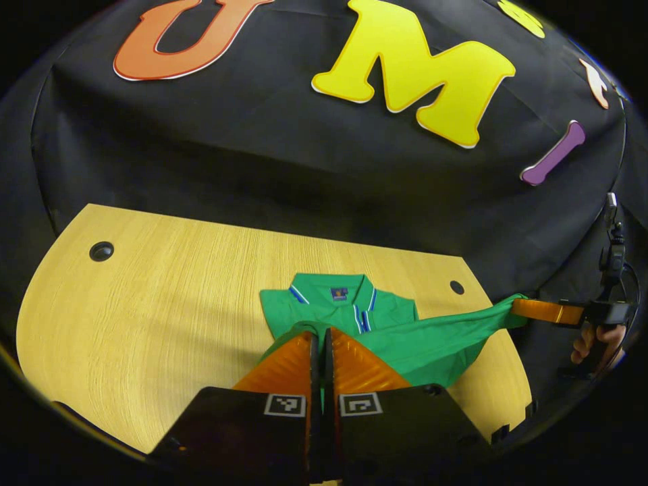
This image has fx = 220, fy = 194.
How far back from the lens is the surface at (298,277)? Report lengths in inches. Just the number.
15.1

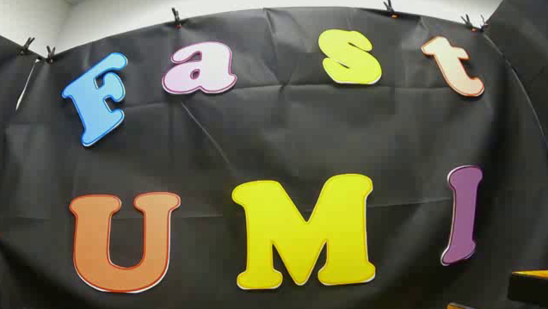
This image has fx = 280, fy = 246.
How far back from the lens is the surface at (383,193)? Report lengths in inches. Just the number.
23.8

